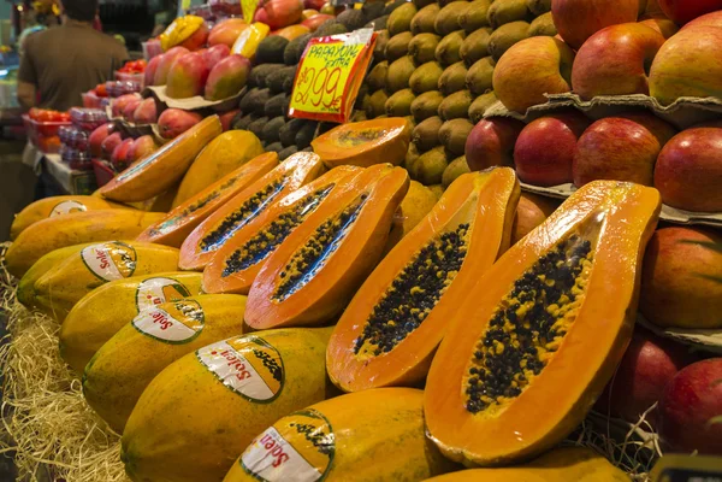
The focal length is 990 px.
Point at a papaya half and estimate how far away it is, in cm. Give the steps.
Pixel: (542, 330)
Opposite edges: (455, 458), (640, 186)
Size in the image = sqrt((640 - 455)**2 + (458 - 186)**2) = 329 px
Actual size ~ 30.1 cm
Depth = focal length * actual size / size in the image = 990 * 30.1 / 329 = 90.6 cm
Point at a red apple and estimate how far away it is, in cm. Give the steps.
Pixel: (643, 376)
Opposite edges: (611, 415), (670, 340)
Size in the image = sqrt((670 - 611)**2 + (415 - 340)**2) = 95 px
Actual size ~ 9.1 cm
Depth = focal length * actual size / size in the image = 990 * 9.1 / 95 = 94.8 cm
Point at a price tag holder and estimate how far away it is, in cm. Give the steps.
Pixel: (331, 76)
Opposite edges: (303, 118), (362, 29)
Size in the image = sqrt((362 - 303)**2 + (118 - 29)**2) = 107 px
Actual size ~ 18.2 cm
Depth = focal length * actual size / size in the image = 990 * 18.2 / 107 = 168.4 cm
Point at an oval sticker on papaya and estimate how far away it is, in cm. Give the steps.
Pixel: (246, 366)
Opposite edges: (203, 347), (283, 383)
Size in the image = sqrt((283 - 203)**2 + (383 - 347)**2) = 88 px
Actual size ~ 8.8 cm
Depth = focal length * actual size / size in the image = 990 * 8.8 / 88 = 99.0 cm
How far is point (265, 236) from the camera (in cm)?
130.9
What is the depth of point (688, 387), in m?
0.87
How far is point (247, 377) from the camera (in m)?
0.98
